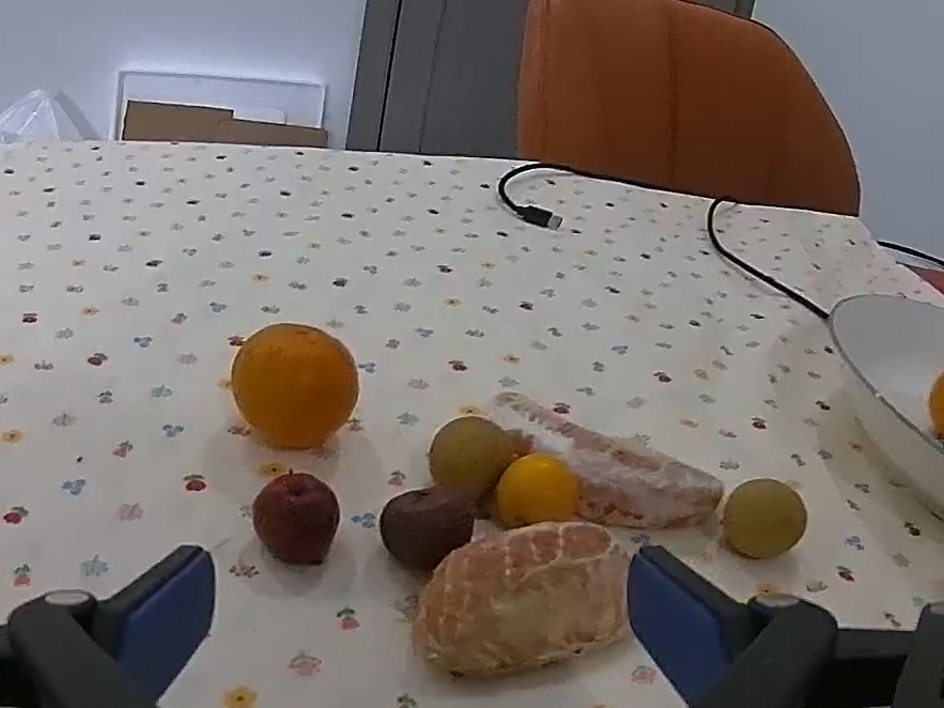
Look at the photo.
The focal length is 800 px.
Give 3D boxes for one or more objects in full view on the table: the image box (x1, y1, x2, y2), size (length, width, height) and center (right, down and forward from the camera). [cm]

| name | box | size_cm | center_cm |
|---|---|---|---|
| dark brown round fruit | [252, 473, 340, 565] | [2.2, 1.5, 1.9] | [-4.8, 4.7, 21.1] |

